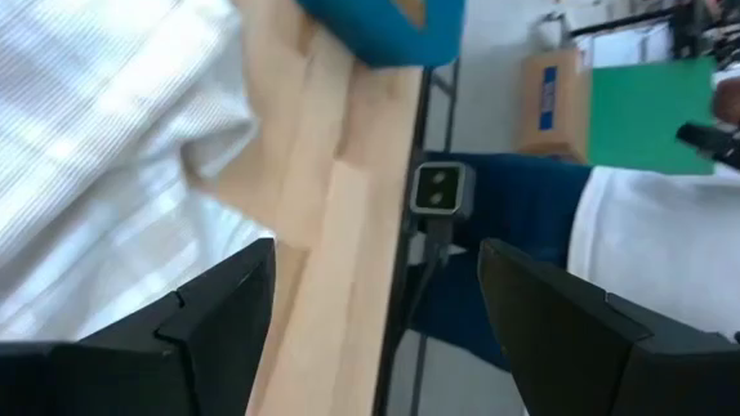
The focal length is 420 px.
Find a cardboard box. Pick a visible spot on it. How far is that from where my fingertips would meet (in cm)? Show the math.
Where the fingertips would meet: at (386, 261), depth ≈ 11.0 cm
Cardboard box: at (553, 134), depth ≈ 279.1 cm
Forward = object depth − fingertip depth = 279.1 − 11.0 = 268.1 cm
Right of the fingertips ≈ 136.9 cm
Down from the fingertips ≈ -37.8 cm
Total distance = √(forward² + right² + down²) = √(268.1² + 136.9² + (-37.8)²) = 303.4 cm
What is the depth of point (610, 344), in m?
0.062
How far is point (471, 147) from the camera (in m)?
2.474
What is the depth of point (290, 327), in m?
0.278
